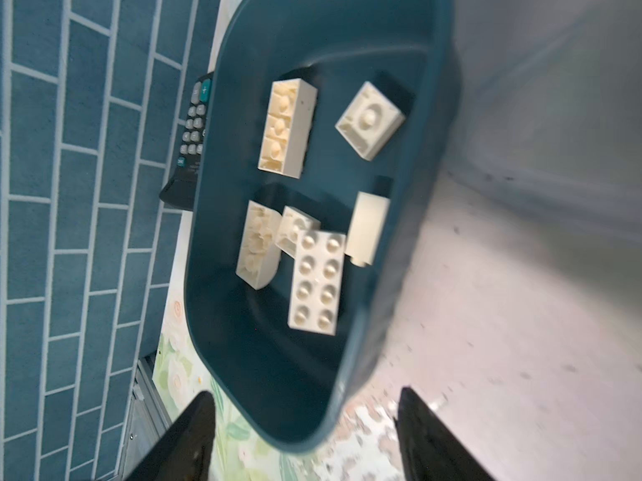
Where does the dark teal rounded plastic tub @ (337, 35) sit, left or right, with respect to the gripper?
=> Right, that's it.
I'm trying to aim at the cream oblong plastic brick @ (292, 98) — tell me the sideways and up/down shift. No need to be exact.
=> Correction is 5 mm left and 82 mm up.
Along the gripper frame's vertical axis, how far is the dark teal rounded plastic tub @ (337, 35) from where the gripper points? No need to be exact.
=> That's 118 mm up, gripper frame.
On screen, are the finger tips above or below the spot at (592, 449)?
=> In the picture, the finger tips are above the spot at (592, 449).
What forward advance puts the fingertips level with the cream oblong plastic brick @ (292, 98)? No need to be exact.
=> The cream oblong plastic brick @ (292, 98): 169 mm.
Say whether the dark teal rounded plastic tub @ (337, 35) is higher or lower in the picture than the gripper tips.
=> In the picture, the dark teal rounded plastic tub @ (337, 35) appears higher than the gripper tips.
